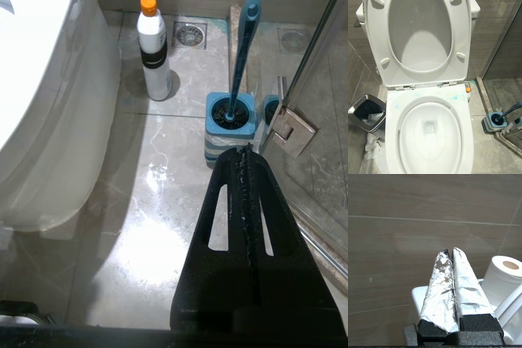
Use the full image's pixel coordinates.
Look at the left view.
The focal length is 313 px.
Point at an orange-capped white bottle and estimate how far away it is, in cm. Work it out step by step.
Pixel: (153, 53)
Opposite edges: (140, 51), (168, 47)
Span in pixels = √((168 - 140)² + (51 - 47)²) = 28 px
True span ≈ 6.4 cm
Depth = focal length × true span / span in pixels = 313 × 6.4 / 28 = 71.5 cm
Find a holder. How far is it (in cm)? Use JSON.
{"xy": [229, 125], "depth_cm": 63.8}
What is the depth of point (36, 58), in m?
0.379
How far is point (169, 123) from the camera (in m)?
0.815
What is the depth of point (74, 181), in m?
0.625
